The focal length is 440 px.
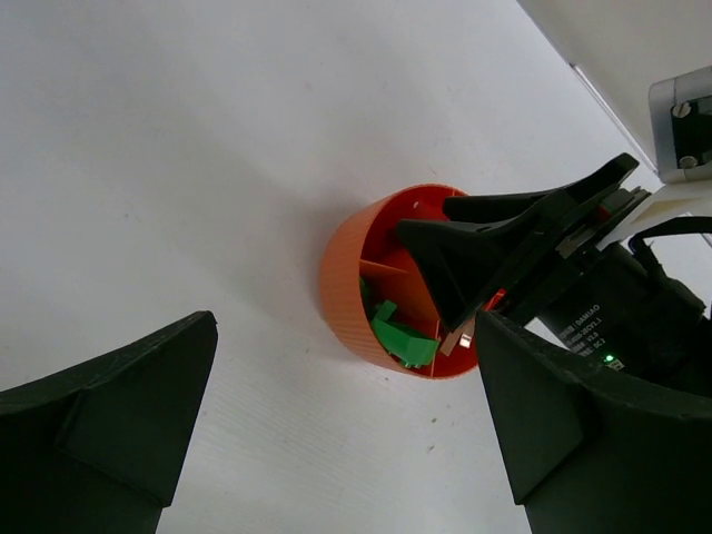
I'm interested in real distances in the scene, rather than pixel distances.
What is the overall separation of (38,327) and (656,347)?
36.1 centimetres

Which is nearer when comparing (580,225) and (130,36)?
(580,225)

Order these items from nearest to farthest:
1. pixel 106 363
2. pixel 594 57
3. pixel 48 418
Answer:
pixel 48 418 < pixel 106 363 < pixel 594 57

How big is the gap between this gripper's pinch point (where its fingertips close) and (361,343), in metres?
0.18

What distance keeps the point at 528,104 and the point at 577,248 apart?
409 millimetres

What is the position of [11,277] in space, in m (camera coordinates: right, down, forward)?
(-0.229, 0.003, 0.283)

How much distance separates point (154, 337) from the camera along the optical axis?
0.384ft

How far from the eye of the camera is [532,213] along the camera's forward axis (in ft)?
0.62

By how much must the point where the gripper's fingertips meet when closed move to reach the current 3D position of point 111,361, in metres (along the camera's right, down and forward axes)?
(-0.051, 0.004, -0.051)

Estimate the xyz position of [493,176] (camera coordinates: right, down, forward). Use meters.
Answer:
(0.152, -0.110, 0.491)

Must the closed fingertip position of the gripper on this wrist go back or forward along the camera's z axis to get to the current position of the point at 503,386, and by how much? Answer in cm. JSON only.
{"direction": "back", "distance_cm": 2.7}

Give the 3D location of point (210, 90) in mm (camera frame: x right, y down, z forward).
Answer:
(-120, -148, 351)

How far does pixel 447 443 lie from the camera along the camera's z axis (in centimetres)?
43.8

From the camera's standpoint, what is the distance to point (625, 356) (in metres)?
0.20

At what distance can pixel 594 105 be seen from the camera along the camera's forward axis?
0.59 metres

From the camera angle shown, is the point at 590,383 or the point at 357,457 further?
the point at 357,457

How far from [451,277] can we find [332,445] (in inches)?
8.23

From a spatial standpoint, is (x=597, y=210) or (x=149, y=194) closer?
(x=597, y=210)

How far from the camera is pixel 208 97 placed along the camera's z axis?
349 millimetres

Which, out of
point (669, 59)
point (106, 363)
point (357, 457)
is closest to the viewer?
point (106, 363)

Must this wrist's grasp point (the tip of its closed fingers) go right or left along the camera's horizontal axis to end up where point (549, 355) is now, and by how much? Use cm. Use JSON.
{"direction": "right", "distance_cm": 5.0}

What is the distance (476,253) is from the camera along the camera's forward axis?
233 millimetres

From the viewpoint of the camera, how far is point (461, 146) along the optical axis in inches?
18.55

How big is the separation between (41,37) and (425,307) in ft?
1.08

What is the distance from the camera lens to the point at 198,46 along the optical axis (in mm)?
348

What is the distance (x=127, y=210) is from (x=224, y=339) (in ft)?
0.39

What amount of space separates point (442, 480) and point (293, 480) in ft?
0.52
